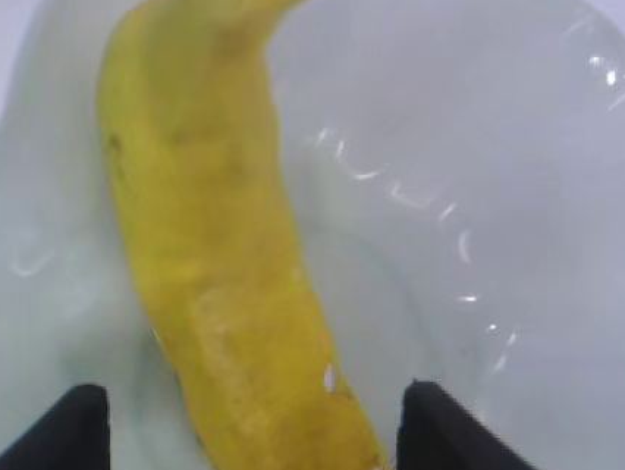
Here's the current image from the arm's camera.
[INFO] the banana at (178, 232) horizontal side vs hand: left
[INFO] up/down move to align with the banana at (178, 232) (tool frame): up: 22 mm
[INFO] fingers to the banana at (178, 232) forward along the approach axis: 38 mm
